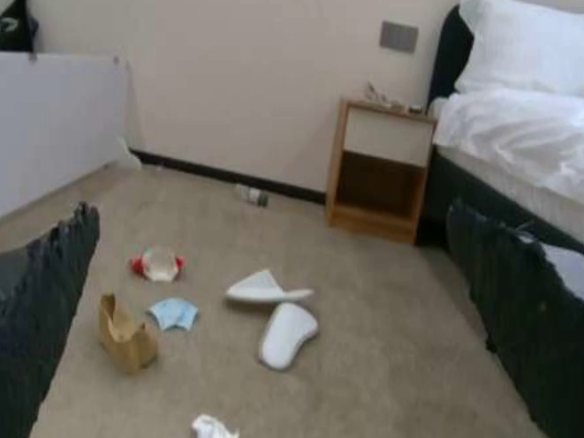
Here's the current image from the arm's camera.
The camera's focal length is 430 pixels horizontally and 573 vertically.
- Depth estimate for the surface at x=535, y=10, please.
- Approx. 203cm.
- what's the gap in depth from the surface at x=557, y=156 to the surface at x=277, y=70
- Approx. 112cm.
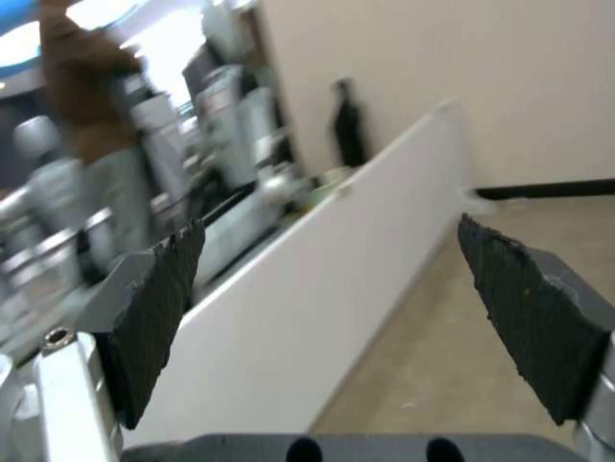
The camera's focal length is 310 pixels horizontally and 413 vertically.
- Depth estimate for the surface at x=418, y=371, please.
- Approx. 91cm.
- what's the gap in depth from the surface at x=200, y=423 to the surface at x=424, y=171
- Approx. 57cm.
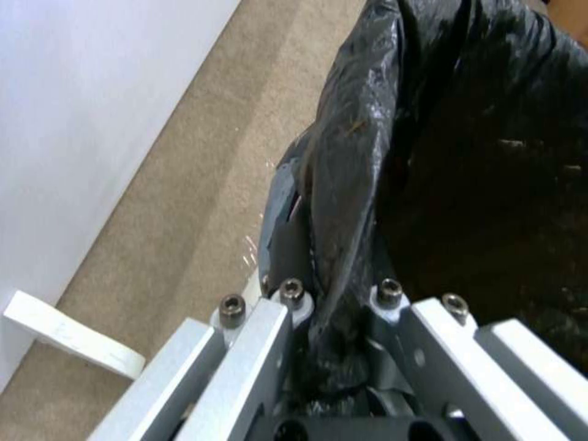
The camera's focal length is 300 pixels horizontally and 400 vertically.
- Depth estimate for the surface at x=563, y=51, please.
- Approx. 14cm.
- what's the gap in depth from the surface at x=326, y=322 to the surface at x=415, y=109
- Approx. 6cm.
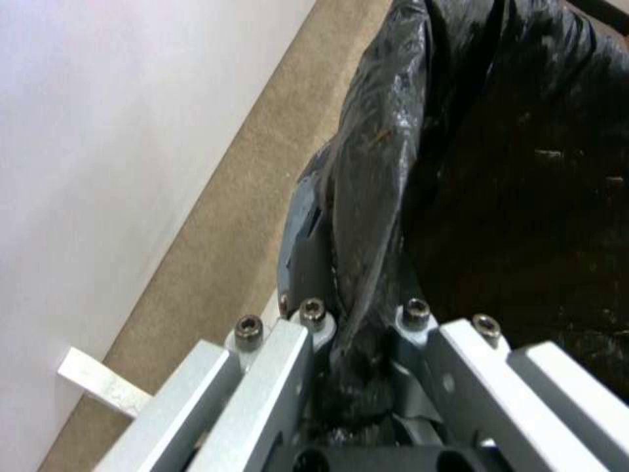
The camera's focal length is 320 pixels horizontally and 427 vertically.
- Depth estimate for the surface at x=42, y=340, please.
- Approx. 32cm.
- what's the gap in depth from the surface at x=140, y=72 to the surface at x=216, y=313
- Approx. 18cm.
